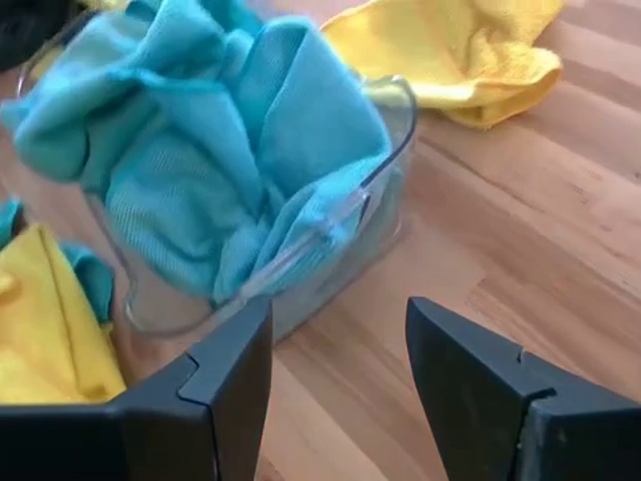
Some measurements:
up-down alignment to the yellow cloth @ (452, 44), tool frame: 79 mm up.
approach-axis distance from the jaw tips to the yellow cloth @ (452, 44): 244 mm.
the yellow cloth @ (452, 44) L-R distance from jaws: 96 mm to the right.
